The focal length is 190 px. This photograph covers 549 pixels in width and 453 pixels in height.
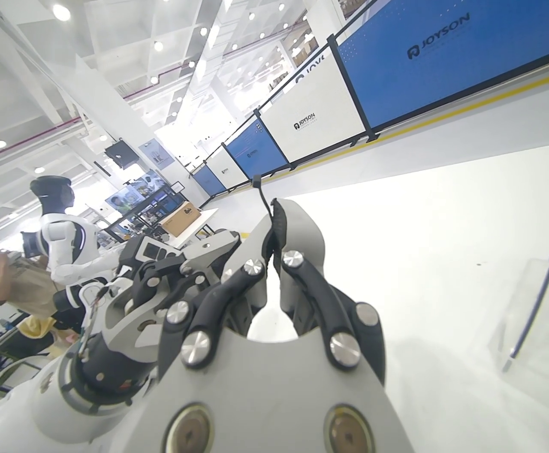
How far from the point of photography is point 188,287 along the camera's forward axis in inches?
6.60

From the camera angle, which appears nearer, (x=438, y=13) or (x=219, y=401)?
(x=219, y=401)

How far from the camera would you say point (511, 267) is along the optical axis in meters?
0.198

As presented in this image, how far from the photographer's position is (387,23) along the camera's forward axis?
1507 mm

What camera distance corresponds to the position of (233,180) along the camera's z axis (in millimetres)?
4290

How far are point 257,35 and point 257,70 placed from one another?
78.2 centimetres

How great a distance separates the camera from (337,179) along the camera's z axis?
1975 mm

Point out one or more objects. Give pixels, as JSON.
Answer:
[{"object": "clear plastic stand", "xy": [529, 300]}, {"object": "thin black plastic zip tie", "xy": [261, 193]}]

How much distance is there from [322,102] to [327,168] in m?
0.755

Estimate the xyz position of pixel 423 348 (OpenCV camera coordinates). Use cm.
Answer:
(13.6, 13.5, 19.0)

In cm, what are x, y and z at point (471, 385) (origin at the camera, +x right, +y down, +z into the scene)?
(15.1, 14.0, 15.5)

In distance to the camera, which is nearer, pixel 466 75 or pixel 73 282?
pixel 73 282

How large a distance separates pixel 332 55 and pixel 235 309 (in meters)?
2.418

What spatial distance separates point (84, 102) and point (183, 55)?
240.1 cm

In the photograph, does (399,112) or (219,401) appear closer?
(219,401)

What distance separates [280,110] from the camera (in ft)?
8.367

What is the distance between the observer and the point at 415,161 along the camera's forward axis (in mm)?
1449

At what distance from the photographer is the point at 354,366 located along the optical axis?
0.185 feet
